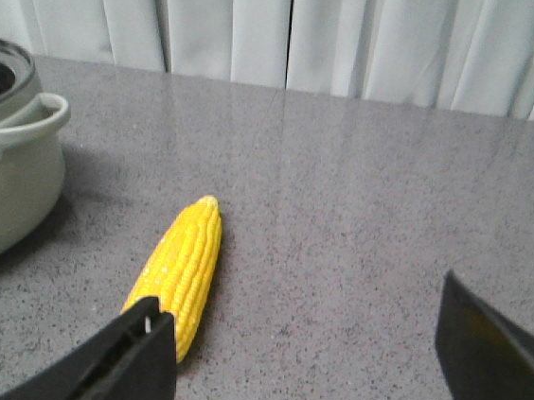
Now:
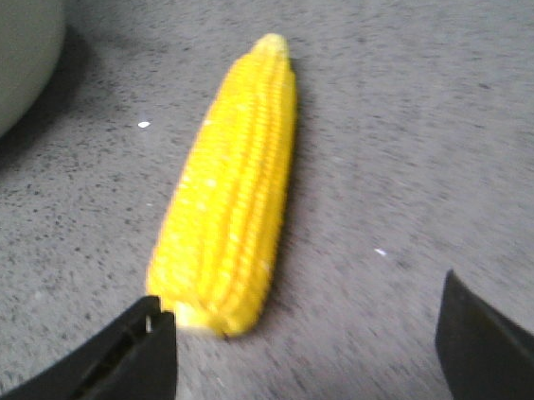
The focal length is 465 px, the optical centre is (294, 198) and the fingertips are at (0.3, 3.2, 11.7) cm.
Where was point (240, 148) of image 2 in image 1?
[184, 252]
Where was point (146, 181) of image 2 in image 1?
[109, 283]
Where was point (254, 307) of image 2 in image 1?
[184, 345]
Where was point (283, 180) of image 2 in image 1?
[209, 275]
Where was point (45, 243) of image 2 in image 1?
[29, 321]
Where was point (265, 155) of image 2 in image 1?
[200, 258]
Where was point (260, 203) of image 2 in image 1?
[195, 284]
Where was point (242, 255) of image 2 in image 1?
[181, 311]
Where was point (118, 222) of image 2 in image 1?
[87, 309]
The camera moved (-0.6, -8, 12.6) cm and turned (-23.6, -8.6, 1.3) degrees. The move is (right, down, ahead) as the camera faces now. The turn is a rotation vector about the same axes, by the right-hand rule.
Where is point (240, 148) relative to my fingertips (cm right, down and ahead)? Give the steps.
Same point in image 1: (184, 252)
Lens distortion: small
Corrected for the turn = (184, 252) rotated by (23.6, 8.6, -1.3) degrees = (253, 59)
Disparity in y = 59 − 148 = -89 px
Pixels from centre = 59 − 198 = -139 px
Depth = (focal length × move down − pixels from centre × move ahead) ÷ disparity = (465 × (-8) − (-139) × 12.6) ÷ (-89) = (-3720 − (-1751.4)) ÷ (-89) = -1968.6 ÷ (-89) = 22.1 cm
Right of the camera = (x − centre x) × depth ÷ focal length = (240 − 294) × 22.1 ÷ 465 = -2.6 cm
Down from the camera = (y − centre y) × depth ÷ focal length = (148 − 198) × 22.1 ÷ 465 = -2.4 cm
From the fingertips = (right, down, depth) − fingertips = (-2.6, -2.4, 22.1) − (0.3, 3.2, 11.7) = (-2.9, -5.6, 10.4) cm
If I closed now, would that point be between the fingertips? no
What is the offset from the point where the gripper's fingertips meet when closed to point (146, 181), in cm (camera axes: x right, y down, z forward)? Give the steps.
Same point in image 1: (109, 283)
Lens distortion: small
Corrected for the turn = (109, 283) rotated by (23.6, 8.6, -1.3) degrees = (185, 92)
Disparity in y = 92 − 181 = -89 px
Pixels from centre = 92 − 198 = -106 px
Depth = (focal length × move down − pixels from centre × move ahead) ÷ disparity = (465 × (-8) − (-106) × 12.6) ÷ (-89) = (-3720 − (-1335.6)) ÷ (-89) = -2384.4 ÷ (-89) = 26.8 cm
Right of the camera = (x − centre x) × depth ÷ focal length = (146 − 294) × 26.8 ÷ 465 = -8.5 cm
Down from the camera = (y − centre y) × depth ÷ focal length = (181 − 198) × 26.8 ÷ 465 = -1.0 cm
From the fingertips = (right, down, depth) − fingertips = (-8.5, -1.0, 26.8) − (0.3, 3.2, 11.7) = (-8.8, -4.2, 15.1) cm
If I closed now, would that point be between the fingertips? no
